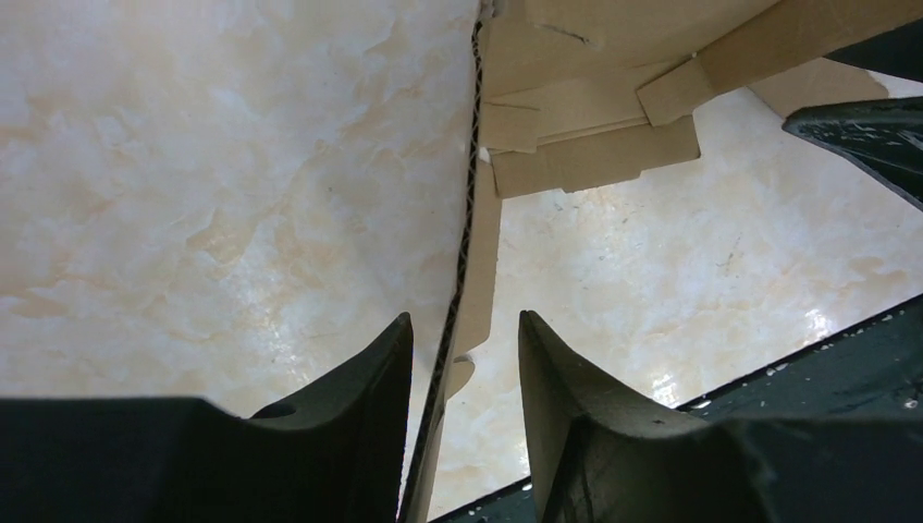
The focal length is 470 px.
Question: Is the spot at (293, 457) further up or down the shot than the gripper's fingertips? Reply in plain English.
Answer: The spot at (293, 457) is further down in the shot.

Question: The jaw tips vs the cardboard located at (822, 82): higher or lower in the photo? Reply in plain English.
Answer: The jaw tips are lower in the photo.

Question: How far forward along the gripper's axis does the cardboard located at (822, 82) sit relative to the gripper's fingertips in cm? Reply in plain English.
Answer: I'd say 18.0 cm.

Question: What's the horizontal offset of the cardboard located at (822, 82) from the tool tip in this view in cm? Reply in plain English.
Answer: Should be 21.1 cm right.

